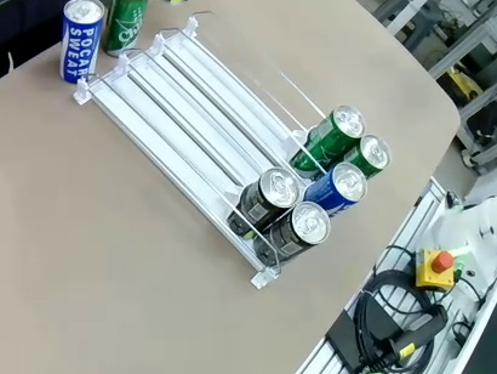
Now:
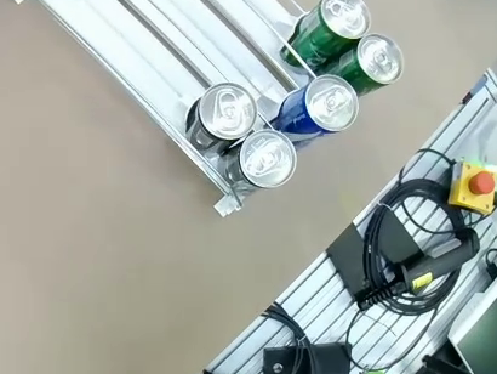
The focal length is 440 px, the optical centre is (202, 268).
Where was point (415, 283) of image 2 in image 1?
[402, 353]
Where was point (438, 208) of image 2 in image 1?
[407, 293]
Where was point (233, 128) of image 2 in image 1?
[284, 200]
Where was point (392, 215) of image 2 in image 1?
[373, 300]
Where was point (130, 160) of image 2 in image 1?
[181, 242]
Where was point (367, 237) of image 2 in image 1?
[357, 320]
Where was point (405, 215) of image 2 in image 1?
[383, 301]
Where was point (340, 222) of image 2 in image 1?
[346, 293]
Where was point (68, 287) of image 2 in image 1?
[127, 352]
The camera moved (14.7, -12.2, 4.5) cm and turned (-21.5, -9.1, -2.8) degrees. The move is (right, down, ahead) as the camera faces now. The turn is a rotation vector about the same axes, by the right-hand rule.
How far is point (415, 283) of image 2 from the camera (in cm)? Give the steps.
In image 1: (402, 353)
Lens distortion: too large to triangulate
Estimated depth: about 65.9 cm
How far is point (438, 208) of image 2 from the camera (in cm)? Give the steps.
In image 1: (407, 293)
Lens distortion: too large to triangulate
Estimated depth: about 70.2 cm
